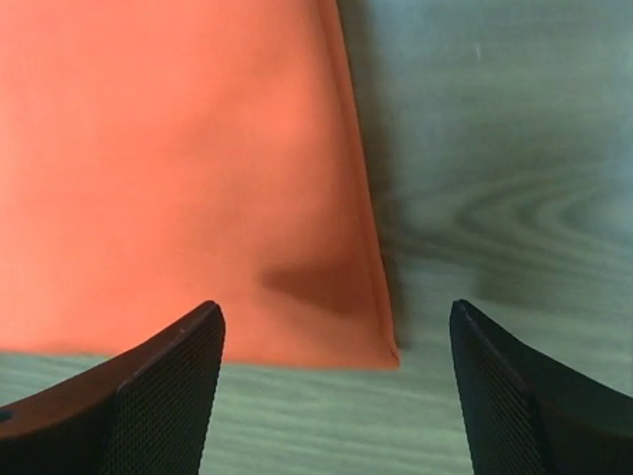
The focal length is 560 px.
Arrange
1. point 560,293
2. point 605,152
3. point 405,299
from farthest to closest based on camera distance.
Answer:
1. point 405,299
2. point 560,293
3. point 605,152

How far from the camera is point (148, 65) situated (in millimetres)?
142

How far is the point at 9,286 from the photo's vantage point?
0.661ft

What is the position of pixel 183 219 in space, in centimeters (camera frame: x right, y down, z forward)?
(-3.8, -0.5, 16.2)

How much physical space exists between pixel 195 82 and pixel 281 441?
0.145m

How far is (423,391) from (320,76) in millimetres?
107

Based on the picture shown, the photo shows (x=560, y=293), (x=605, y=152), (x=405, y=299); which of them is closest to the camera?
(x=605, y=152)

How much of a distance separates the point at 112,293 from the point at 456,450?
12.7cm

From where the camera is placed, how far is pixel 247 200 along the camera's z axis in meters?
0.151

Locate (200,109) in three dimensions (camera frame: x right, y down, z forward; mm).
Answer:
(-29, -32, 142)

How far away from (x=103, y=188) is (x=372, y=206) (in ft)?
0.260

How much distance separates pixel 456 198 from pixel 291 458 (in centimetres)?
13.6

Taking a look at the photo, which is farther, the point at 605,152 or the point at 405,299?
the point at 405,299

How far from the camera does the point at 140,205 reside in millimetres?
165

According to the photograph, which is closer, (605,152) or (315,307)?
(605,152)

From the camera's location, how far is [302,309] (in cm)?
16.4

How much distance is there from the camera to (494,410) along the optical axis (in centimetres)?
10.1

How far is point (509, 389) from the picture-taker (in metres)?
0.090

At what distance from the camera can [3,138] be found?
0.170m

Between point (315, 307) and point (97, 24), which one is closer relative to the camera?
point (97, 24)

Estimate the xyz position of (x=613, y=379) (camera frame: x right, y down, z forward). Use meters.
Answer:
(0.084, 0.040, 0.150)

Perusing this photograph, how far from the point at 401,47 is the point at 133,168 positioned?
0.268ft

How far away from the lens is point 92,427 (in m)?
0.079
